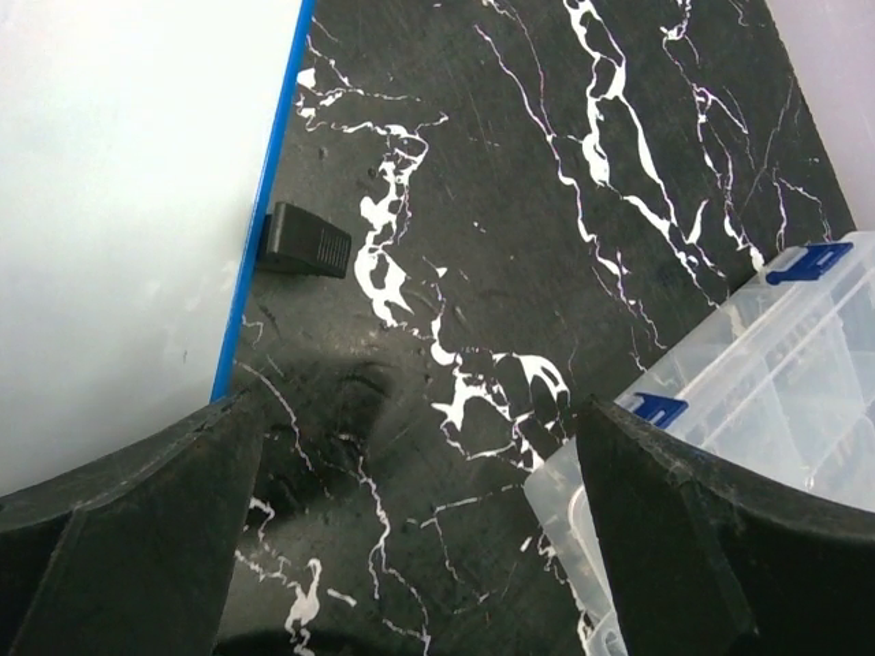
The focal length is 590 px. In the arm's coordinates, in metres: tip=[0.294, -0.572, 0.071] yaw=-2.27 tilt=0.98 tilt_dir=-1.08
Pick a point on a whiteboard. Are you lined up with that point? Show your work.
Whiteboard: pixel (69, 137)
Going straight down, the gripper lands at: (349, 389)
Gap right in the picture ≈ -0.078 m
Gap up in the picture ≈ 0.068 m
Picture right, in the arm's axes = (cos(yaw), sin(yaw)) = (cos(-2.27), sin(-2.27)) = (-0.644, -0.765)
Picture up, in the arm's axes = (-sin(yaw), cos(yaw)) = (0.765, -0.644)
Move = gap right * picture right + gap up * picture up = -0.078 * (-0.644, -0.765) + 0.068 * (0.765, -0.644) = (0.102, 0.016) m
New position = tip + move = (0.294, -0.572) + (0.102, 0.016) = (0.396, -0.556) m
Distance to move = sqrt(0.102^2 + 0.016^2) = 0.103 m
Lined up (within 0.02 m)? 0.103 >= 0.02, so no
